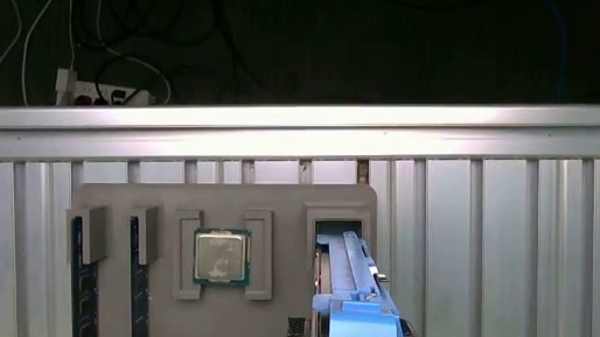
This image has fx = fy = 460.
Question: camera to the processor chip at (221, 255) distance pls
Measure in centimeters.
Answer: That's 30.1 centimeters.

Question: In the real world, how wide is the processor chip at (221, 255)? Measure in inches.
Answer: Close to 1.4 inches.

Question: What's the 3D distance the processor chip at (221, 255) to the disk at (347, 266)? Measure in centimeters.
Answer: It comes to 13.2 centimeters.

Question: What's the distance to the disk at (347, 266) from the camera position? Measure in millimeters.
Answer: Close to 196 millimeters.

